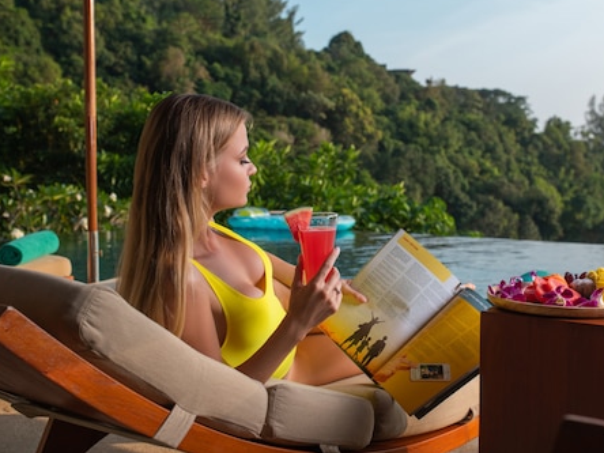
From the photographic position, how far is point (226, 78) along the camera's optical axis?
60.9 feet

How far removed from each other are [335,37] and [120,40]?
704 centimetres

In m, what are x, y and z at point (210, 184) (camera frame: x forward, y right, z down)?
(1.72, -0.20, -0.09)

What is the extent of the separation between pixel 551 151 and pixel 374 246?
52.1ft

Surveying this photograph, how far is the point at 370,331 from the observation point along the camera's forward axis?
5.76 feet

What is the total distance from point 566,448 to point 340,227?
812 cm

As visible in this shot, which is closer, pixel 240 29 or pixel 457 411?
pixel 457 411

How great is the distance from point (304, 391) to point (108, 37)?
1675cm

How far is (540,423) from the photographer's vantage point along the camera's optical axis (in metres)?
1.47

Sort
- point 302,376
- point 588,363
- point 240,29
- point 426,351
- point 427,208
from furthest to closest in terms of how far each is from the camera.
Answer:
point 240,29, point 427,208, point 302,376, point 426,351, point 588,363

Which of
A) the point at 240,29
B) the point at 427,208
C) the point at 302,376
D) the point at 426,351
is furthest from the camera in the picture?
the point at 240,29

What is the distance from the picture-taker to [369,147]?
19.7m

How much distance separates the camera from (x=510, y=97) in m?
22.2

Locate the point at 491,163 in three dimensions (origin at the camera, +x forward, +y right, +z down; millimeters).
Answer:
(20393, 4921, -1623)

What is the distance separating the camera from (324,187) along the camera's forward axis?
35.9 ft

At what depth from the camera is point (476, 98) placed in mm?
21957

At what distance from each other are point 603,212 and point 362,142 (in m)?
6.92

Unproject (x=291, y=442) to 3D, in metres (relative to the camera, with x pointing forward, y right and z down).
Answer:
(1.57, -0.02, 0.43)

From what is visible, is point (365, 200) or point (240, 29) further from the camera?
point (240, 29)

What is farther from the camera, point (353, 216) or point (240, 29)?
point (240, 29)

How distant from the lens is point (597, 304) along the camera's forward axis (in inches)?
57.2

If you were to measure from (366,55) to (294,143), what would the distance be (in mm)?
4814

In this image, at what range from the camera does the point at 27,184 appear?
13372 mm
